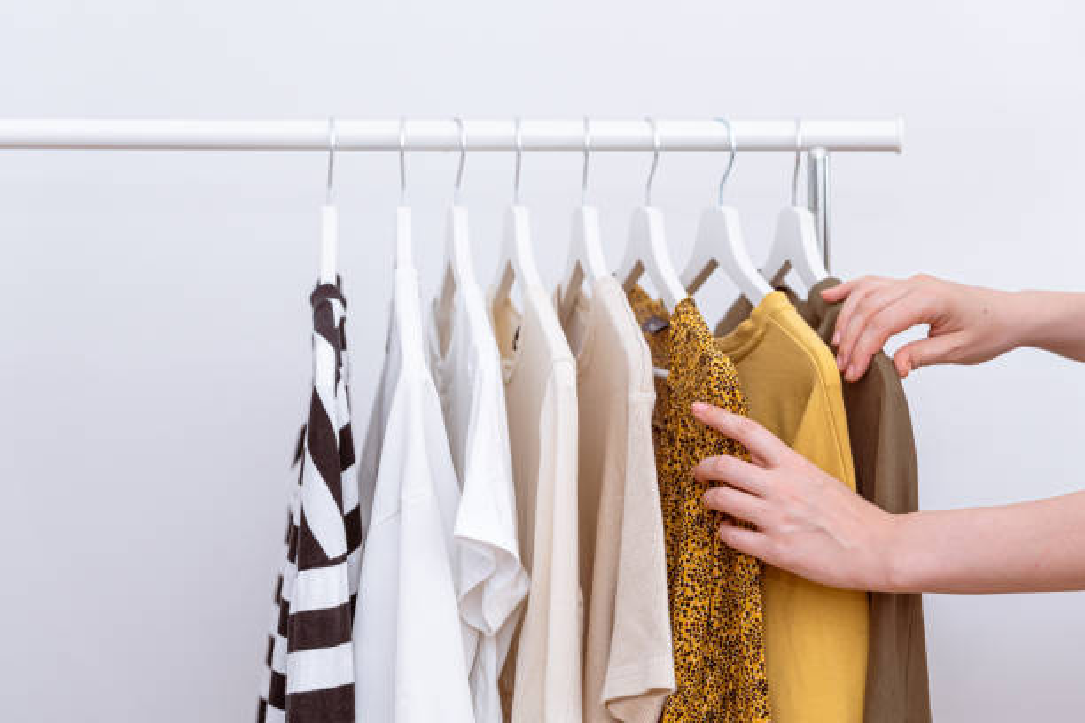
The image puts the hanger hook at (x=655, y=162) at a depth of 127.9cm.
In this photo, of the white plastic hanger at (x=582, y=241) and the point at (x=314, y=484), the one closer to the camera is the point at (x=314, y=484).
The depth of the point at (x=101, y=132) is 122.6cm.
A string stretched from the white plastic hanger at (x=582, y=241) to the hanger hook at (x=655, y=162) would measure 10.5cm.
